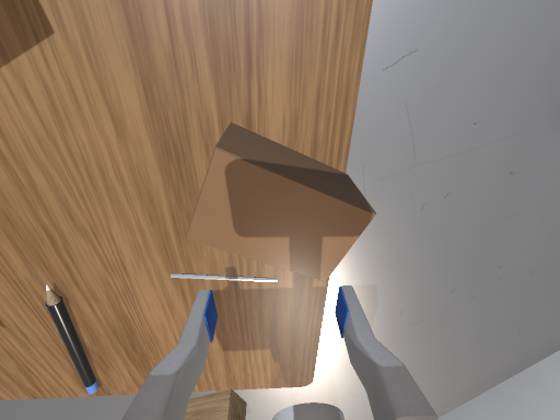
Question: Looking at this photo, what's the depth of point x=226, y=296? In meters, please.
Answer: 0.187 m.

Question: Give the depth of the block at pixel x=277, y=206 relative to the camera. In meters, please.
Answer: 0.097 m.

Question: Checking: how far is point x=8, y=15 from my camera right now? In meters, please.
Answer: 0.098 m.

Question: Distance, point x=226, y=296 to the block at pixel x=277, y=206? In meters, please.
Answer: 0.120 m.

Question: Camera-wise, the pen at pixel x=70, y=339 or point x=409, y=350, which is closer?
Answer: The pen at pixel x=70, y=339.

Question: Point x=65, y=337 is how far from the camera? In meters, please.
Answer: 0.189 m.

